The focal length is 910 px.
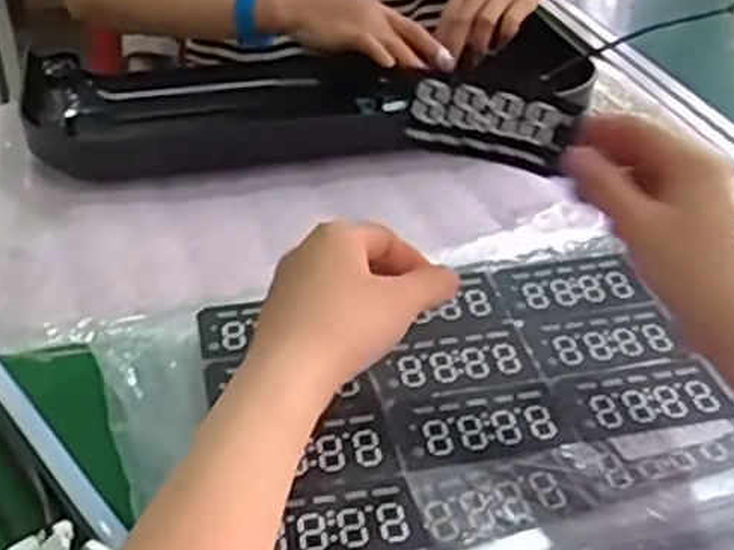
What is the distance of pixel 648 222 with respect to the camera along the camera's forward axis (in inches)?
17.06

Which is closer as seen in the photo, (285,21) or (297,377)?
(297,377)

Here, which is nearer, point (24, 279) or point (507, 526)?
point (507, 526)

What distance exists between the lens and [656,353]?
53.7cm

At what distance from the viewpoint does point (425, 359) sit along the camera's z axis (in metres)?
0.53

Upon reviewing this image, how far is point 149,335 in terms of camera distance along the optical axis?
54.6 cm

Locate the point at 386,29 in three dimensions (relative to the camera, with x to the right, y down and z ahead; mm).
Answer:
(17, -215, 808)

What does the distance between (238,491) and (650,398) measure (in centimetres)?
26.8

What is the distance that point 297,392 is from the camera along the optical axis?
0.35 m

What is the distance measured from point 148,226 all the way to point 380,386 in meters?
0.22

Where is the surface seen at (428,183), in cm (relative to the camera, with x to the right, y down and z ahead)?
(4.7, -6.9, 69.0)

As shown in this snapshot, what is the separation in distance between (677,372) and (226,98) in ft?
1.57

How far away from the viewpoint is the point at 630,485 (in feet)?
1.49

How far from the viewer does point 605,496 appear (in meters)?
0.45

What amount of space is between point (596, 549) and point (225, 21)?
2.042 ft

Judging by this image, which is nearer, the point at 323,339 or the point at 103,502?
the point at 323,339

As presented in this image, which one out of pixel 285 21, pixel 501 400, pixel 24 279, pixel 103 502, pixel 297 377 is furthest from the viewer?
pixel 285 21

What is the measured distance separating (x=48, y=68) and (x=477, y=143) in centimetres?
49.2

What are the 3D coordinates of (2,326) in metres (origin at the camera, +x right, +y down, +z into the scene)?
(-0.227, 0.032, 0.564)

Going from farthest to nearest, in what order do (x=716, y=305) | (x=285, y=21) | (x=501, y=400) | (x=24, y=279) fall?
(x=285, y=21)
(x=24, y=279)
(x=501, y=400)
(x=716, y=305)

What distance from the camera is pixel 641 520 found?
17.21 inches

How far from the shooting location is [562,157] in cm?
47.0

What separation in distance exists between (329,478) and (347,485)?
1.0 cm
